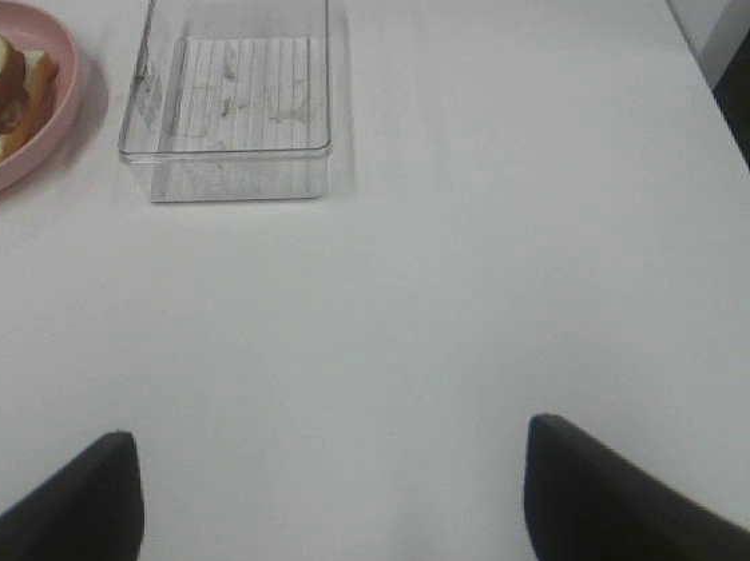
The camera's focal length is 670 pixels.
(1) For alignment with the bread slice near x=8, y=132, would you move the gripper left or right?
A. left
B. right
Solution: A
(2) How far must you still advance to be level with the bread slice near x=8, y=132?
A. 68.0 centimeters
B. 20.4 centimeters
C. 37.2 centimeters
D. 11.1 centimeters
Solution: C
